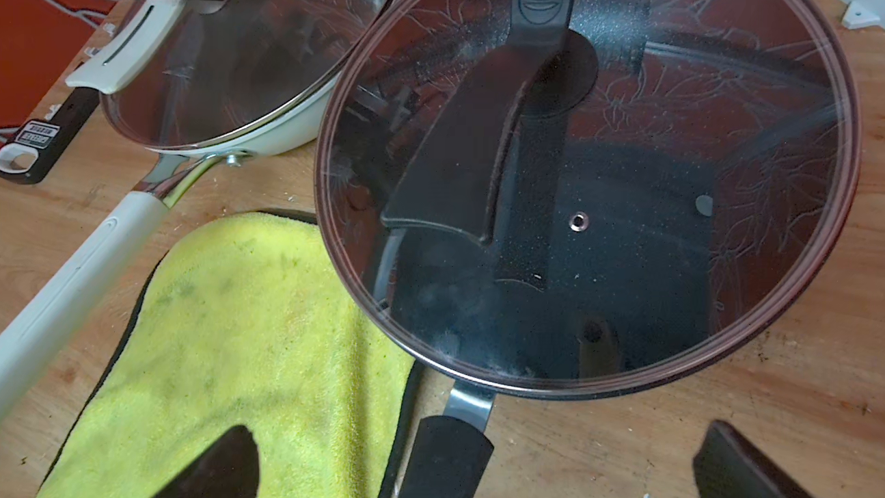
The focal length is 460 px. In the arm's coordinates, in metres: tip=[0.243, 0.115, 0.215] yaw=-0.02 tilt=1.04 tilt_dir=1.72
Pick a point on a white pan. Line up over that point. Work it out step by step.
White pan: at (272, 138)
Going straight down, the gripper lands at: (577, 476)
Error right in the picture ≈ -0.213 m
Error up in the picture ≈ 0.215 m
Picture right, in the arm's axes = (cos(yaw), sin(yaw)) = (cos(-0.02), sin(-0.02)) = (1.000, -0.020)
Picture up, in the arm's axes = (-sin(yaw), cos(yaw)) = (0.020, 1.000)
Move = error right * picture right + error up * picture up = -0.213 * (1.000, -0.020) + 0.215 * (0.020, 1.000) = (-0.209, 0.219) m
Goal = tip + move = (0.243, 0.115) + (-0.209, 0.219) = (0.034, 0.334) m
Distance to move = sqrt((-0.209)^2 + 0.219^2) = 0.303 m
Lined up already (within 0.02 m)? 0.303 >= 0.02, so no
